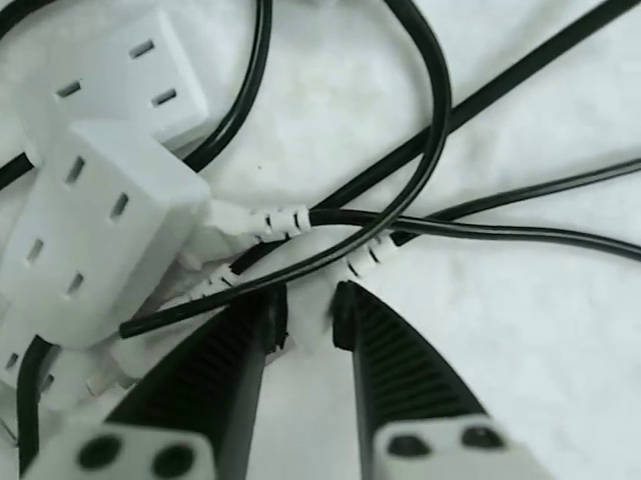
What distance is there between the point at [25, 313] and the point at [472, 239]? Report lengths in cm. 11.3 cm
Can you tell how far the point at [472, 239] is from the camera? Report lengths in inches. 4.6 in
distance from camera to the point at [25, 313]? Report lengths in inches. 4.5 in
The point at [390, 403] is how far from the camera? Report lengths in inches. 3.4 in
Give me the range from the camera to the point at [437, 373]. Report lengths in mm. 93 mm
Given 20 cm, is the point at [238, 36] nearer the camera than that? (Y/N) Y
